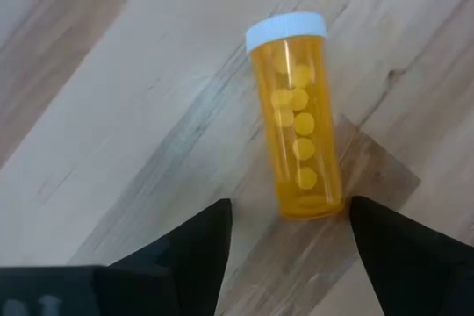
In the wrist cam view, is the amber medicine bottle at column 298, row 123 up or down from where the gripper points, and by how much?
1. up 3 cm 2. down 3 cm
1
